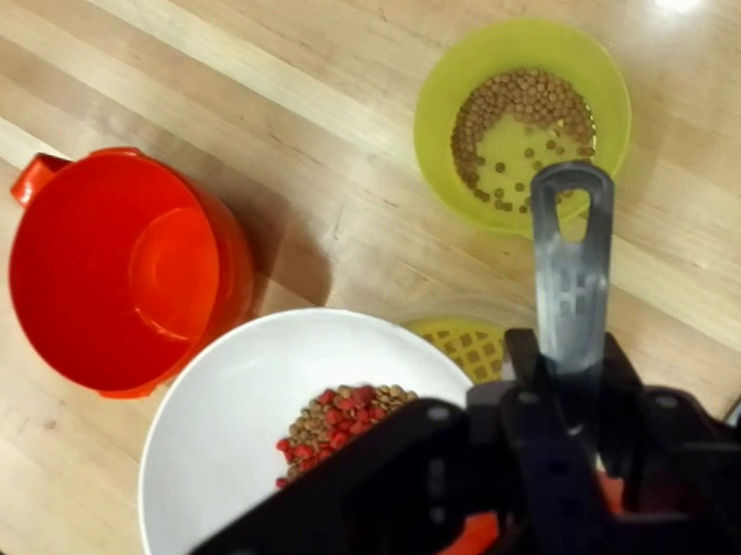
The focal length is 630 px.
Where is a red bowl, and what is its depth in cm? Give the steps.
Position in the image: (79, 277)
Endpoints: (24, 334), (199, 188)
Span in the image = √((199 − 24)² + (334 − 188)²) = 228 px
Physical span ≈ 13.7 cm
Depth = focal length × physical span ÷ span in the image = 630 × 13.7 ÷ 228 = 37.9 cm
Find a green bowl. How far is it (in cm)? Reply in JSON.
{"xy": [438, 129], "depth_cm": 38.1}
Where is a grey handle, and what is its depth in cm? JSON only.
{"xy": [574, 281], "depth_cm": 14.5}
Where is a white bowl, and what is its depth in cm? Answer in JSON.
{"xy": [218, 406], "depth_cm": 29.7}
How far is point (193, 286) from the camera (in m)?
0.433
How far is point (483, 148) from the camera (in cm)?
39.0
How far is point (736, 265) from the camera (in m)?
0.364
